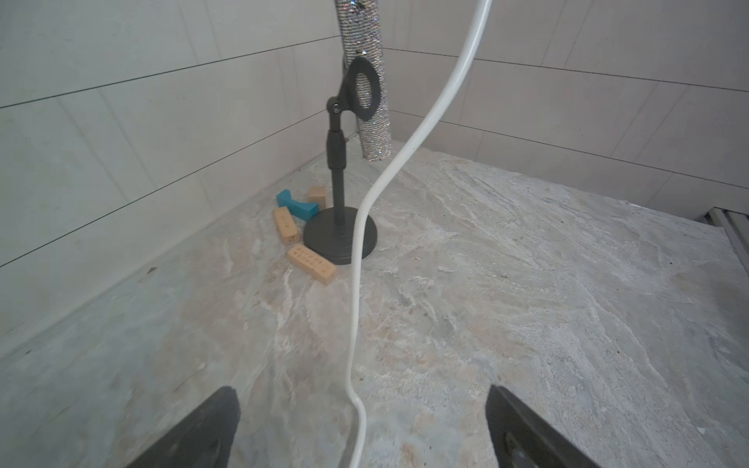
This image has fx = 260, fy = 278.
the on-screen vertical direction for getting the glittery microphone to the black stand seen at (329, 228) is down
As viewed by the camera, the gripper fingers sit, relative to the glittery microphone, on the left.
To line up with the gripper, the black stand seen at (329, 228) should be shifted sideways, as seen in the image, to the right.
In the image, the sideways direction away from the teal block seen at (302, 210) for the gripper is right.
